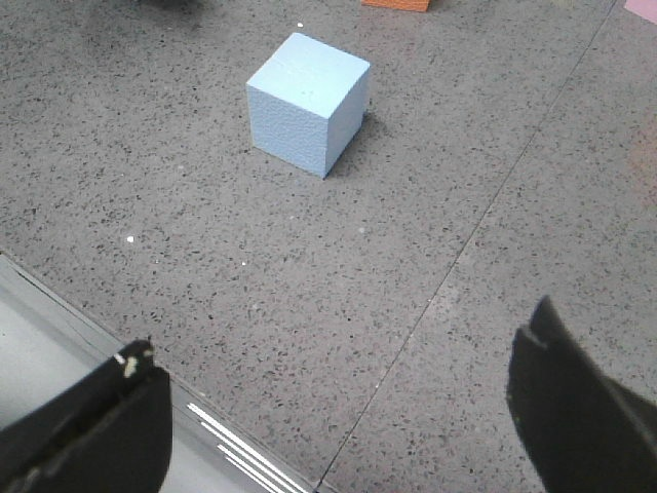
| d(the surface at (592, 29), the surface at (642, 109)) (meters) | 0.102 |
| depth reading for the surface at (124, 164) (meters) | 0.352 |
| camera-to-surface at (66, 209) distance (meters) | 0.331 |
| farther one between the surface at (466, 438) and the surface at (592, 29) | surface at (592, 29) |
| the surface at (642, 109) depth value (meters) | 0.414 |
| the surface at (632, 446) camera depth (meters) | 0.072 |
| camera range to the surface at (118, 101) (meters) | 0.383 |
